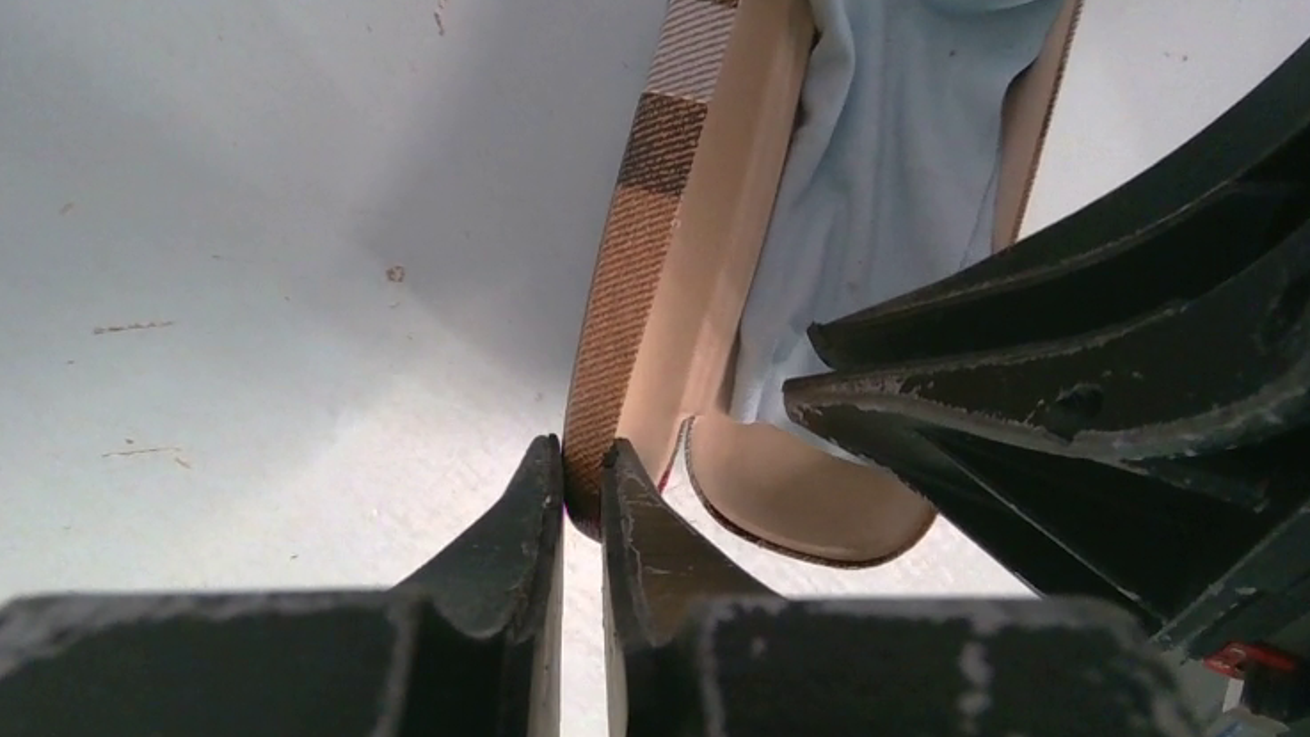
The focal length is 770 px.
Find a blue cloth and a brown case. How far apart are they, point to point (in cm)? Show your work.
Blue cloth: at (932, 4), depth ≈ 17.3 cm
Brown case: at (823, 507), depth ≈ 18.7 cm
Offset in the image plane ≈ 11.9 cm
Depth offset = 18.7 − 17.3 = 1.4 cm
Straight-line distance = √(offset in the image plane² + depth offset²) = √(11.9² + 1.4²) = 12.0 cm
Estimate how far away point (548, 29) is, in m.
0.17
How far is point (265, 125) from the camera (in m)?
0.16
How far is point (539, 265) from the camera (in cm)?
18.8
